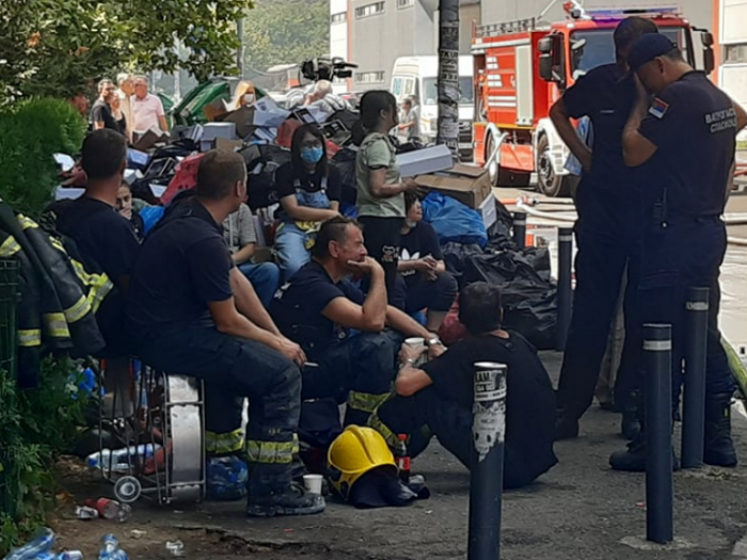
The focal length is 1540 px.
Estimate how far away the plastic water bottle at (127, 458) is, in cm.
711.3
